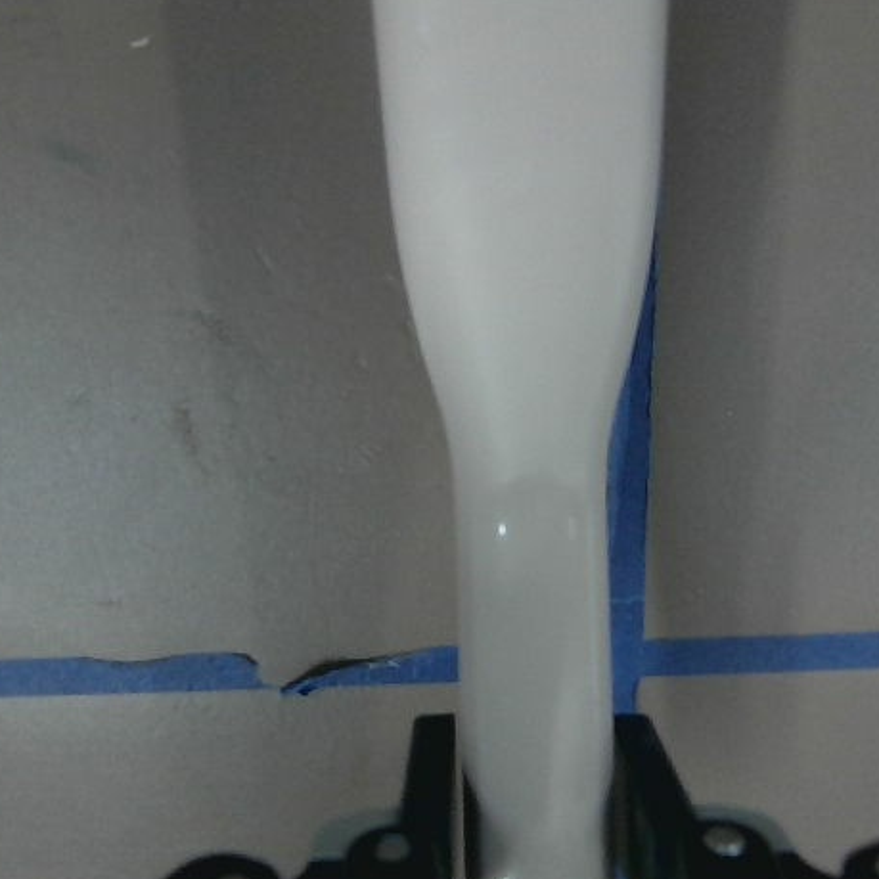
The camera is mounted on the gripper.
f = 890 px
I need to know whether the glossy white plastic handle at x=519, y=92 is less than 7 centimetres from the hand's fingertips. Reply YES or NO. NO
